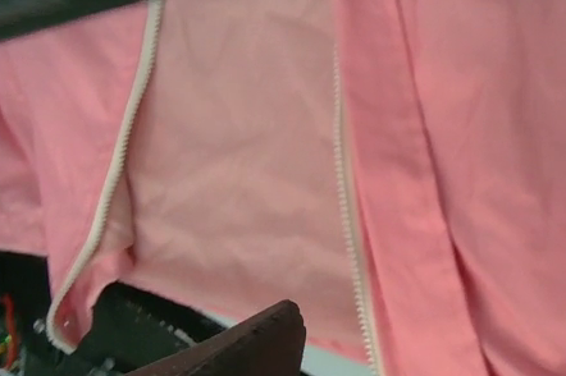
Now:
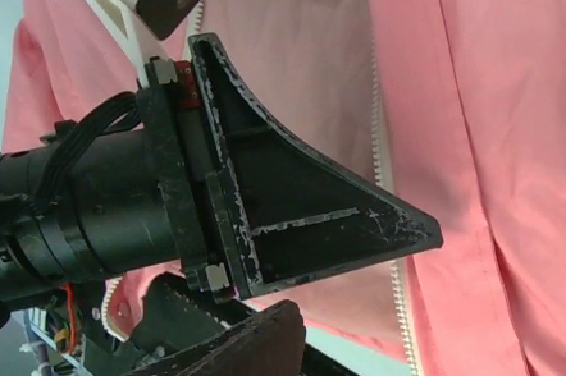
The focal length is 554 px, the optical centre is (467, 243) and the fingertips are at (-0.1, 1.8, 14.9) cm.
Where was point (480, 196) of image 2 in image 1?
[440, 200]
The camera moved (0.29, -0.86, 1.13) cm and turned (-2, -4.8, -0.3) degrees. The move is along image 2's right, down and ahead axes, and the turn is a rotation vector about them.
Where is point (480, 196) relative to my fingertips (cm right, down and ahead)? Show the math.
In image 1: (440, 200)
Lens distortion: small
With the camera's turn undone = (440, 200) rotated by (2, 4.8, 0.3) degrees = (487, 180)
Shift in y = 180 - 196 = -16 px
Pixels from centre = 180 - 243 = -63 px
Depth = (focal length × move down - pixels from centre × move ahead) / shift = (554 × (-0.86) - (-63) × 1.13) / (-16) = (-476.44 - (-71.19)) / (-16) = -405.25 / (-16) = 25.3 cm
Right of the camera = (x - centre x) × depth / focal length = (480 - 467) × 25.3 / 554 = 0.6 cm
Down from the camera = (y - centre y) × depth / focal length = (196 - 243) × 25.3 / 554 = -2.1 cm
From the fingertips = (right, down, depth) - fingertips = (0.6, -2.1, 25.3) - (-0.1, 1.8, 14.9) = (0.7, -3.9, 10.4) cm
Between the fingers? no
